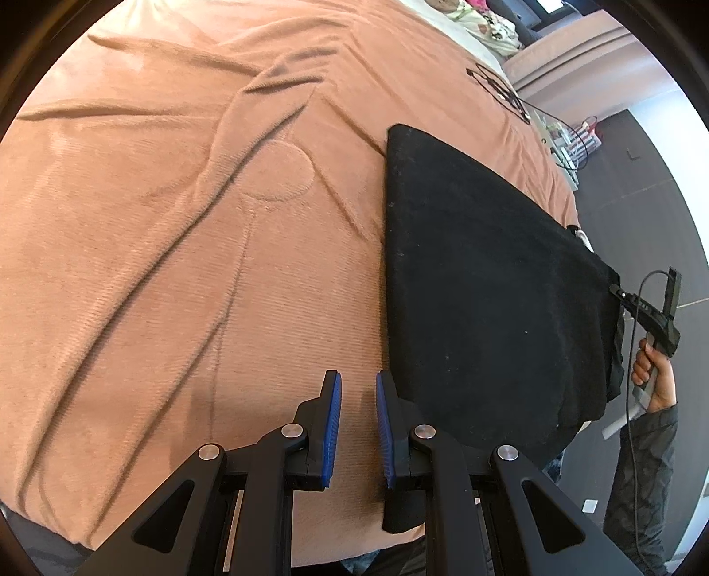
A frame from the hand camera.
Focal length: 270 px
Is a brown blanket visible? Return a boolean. true
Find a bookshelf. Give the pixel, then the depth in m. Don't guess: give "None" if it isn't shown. None
